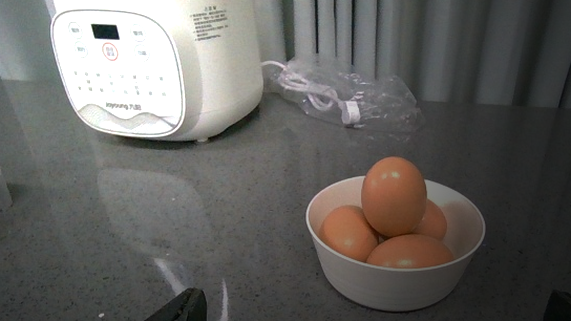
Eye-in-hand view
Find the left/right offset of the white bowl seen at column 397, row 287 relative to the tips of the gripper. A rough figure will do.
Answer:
Right by 1 inch
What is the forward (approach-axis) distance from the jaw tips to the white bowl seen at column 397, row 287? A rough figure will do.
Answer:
4 inches
